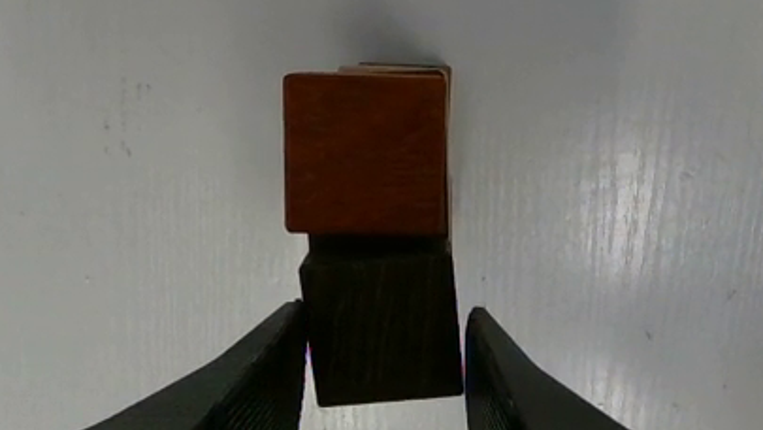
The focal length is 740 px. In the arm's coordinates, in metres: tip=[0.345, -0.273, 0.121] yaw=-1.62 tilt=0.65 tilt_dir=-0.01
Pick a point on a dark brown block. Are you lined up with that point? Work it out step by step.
Dark brown block: pixel (379, 293)
Where the gripper would land if lowered straight down: (382, 318)
Error right in the picture ≈ 0.001 m
Error up in the picture ≈ 0.008 m
Picture right, in the arm's axes = (cos(yaw), sin(yaw)) = (cos(-1.62), sin(-1.62)) = (-0.049, -0.999)
Picture up, in the arm's axes = (-sin(yaw), cos(yaw)) = (0.999, -0.049)
Move = error right × picture right + error up × picture up = 0.001 × (-0.049, -0.999) + 0.008 × (0.999, -0.049) = (0.008, -0.001) m
Goal = tip + move = (0.345, -0.273) + (0.008, -0.001) = (0.353, -0.274) m
Length of the move = √(0.008² + (-0.001)²) = 0.008 m
Lined up (within 0.02 m)? 0.008 < 0.02, so yes
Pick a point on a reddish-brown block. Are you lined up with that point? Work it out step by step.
Reddish-brown block: pixel (366, 131)
Where the gripper would land if lowered straight down: (382, 318)
Error right in the picture ≈ -0.003 m
Error up in the picture ≈ 0.039 m
Picture right, in the arm's axes = (cos(yaw), sin(yaw)) = (cos(-1.62), sin(-1.62)) = (-0.049, -0.999)
Picture up, in the arm's axes = (-sin(yaw), cos(yaw)) = (0.999, -0.049)
Move = error right × picture right + error up × picture up = -0.003 × (-0.049, -0.999) + 0.039 × (0.999, -0.049) = (0.039, 0.001) m
Goal = tip + move = (0.345, -0.273) + (0.039, 0.001) = (0.384, -0.272) m
Length of the move = √(0.039² + 0.001²) = 0.039 m
Lined up (within 0.02 m)? 0.039 ≥ 0.02, so no
